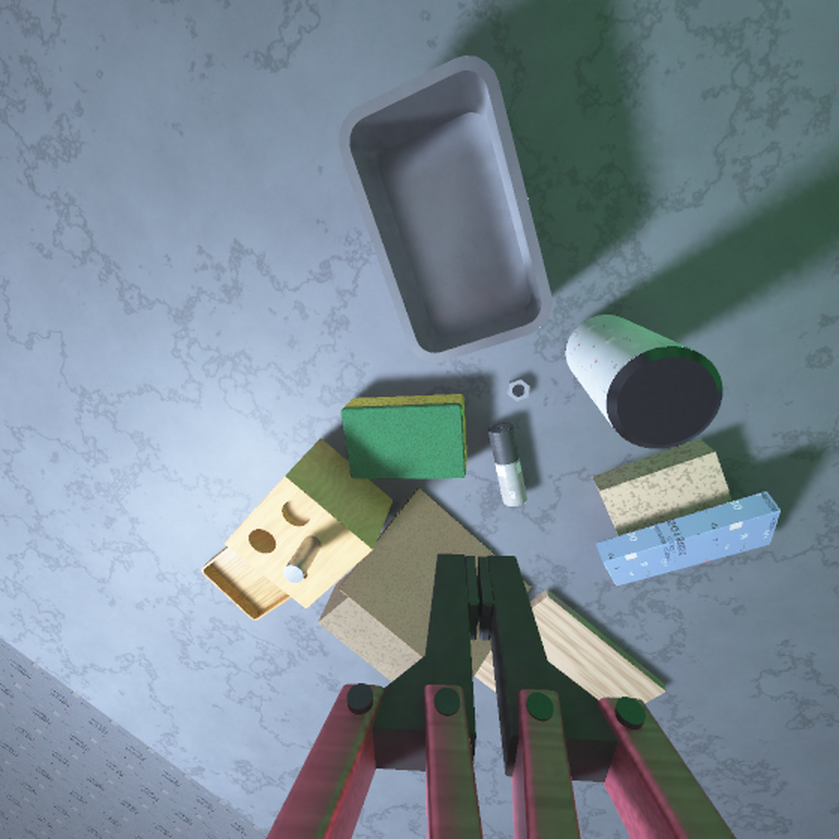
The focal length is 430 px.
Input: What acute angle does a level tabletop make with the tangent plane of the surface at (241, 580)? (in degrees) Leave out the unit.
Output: 0
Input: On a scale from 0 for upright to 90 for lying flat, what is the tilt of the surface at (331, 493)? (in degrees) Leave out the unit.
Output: 0
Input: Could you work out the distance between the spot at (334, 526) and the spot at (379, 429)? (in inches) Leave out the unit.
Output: 3
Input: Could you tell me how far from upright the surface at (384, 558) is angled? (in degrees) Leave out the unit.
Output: 52
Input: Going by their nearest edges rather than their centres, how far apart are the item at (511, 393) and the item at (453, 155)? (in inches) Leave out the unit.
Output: 2
